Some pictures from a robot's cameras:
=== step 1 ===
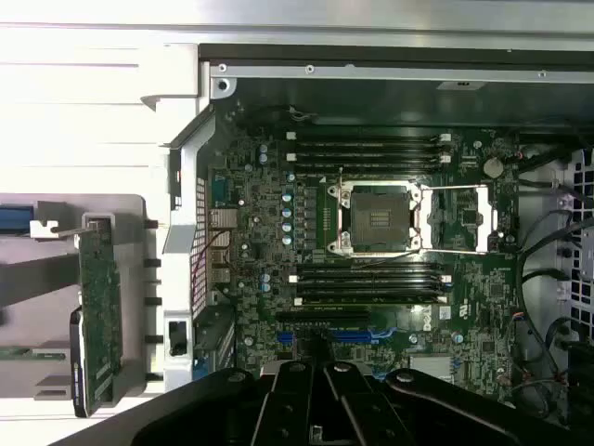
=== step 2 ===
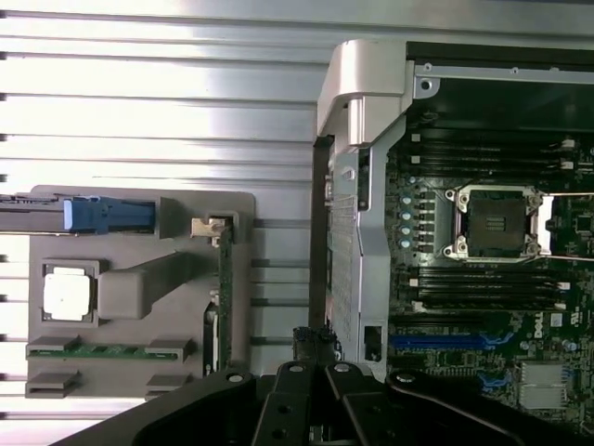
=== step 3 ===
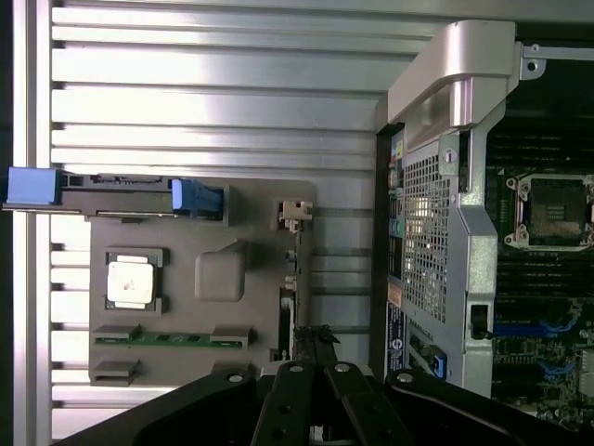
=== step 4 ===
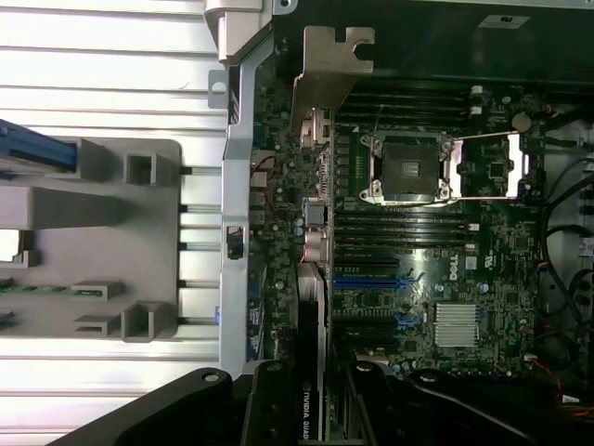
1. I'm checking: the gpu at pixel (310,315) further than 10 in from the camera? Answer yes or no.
No
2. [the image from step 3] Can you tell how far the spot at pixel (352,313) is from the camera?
Roughly 14.7 in
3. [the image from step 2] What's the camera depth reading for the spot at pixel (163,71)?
Roughly 14.2 in
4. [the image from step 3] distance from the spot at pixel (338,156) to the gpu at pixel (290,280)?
Roughly 5.6 in
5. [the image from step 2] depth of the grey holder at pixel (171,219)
Roughly 13.7 in
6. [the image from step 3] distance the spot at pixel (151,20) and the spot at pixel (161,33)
Roughly 0.6 in
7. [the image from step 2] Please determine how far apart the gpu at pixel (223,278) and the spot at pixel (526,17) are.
Roughly 15.5 in
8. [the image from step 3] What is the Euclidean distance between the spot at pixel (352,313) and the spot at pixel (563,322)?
Roughly 8.3 in
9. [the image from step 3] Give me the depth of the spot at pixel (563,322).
Roughly 14.2 in
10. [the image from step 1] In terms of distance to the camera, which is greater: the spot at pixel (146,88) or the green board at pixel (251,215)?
The green board at pixel (251,215)
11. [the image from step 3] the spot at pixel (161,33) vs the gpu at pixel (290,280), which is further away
The spot at pixel (161,33)
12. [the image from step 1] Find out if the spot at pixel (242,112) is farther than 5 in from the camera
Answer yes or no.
Yes
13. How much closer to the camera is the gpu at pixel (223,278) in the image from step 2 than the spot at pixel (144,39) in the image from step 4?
3.1 in
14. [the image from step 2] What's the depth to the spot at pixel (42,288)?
Roughly 13.9 in
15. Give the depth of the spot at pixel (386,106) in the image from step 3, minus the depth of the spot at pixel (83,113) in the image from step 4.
-2.3 in
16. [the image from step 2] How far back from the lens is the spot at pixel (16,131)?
Roughly 14.2 in
